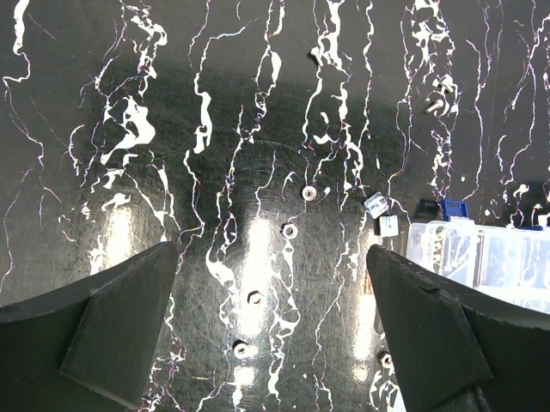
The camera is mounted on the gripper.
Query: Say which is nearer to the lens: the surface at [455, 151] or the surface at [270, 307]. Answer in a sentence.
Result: Of the surface at [455, 151] and the surface at [270, 307], the shallower in depth is the surface at [270, 307].
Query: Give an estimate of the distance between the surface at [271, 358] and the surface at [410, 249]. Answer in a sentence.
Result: Measured in 3D, the distance from the surface at [271, 358] to the surface at [410, 249] is 172 mm.
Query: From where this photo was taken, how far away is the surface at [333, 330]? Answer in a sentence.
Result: The surface at [333, 330] lies at roughly 319 mm from the camera.
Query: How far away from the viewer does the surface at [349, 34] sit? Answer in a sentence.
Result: Measured from the camera, the surface at [349, 34] is 316 mm away.
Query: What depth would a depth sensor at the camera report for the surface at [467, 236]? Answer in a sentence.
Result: The surface at [467, 236] sits 349 mm from the camera.
